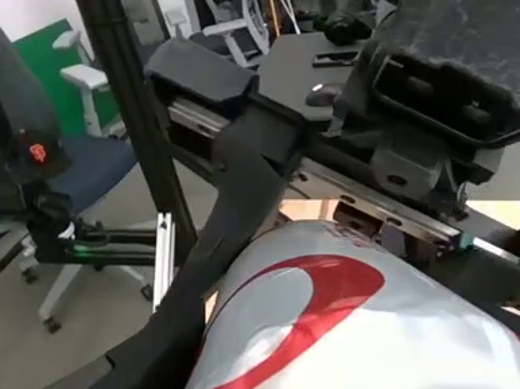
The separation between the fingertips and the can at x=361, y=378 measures 52 mm.
